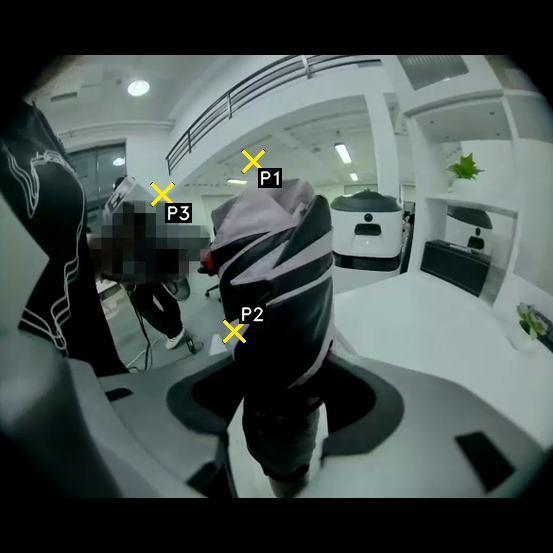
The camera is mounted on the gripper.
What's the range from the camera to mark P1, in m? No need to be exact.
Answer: 2.9 metres
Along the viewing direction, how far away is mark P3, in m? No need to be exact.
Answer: 3.6 metres
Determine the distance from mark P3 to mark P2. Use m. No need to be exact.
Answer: 5.7 metres
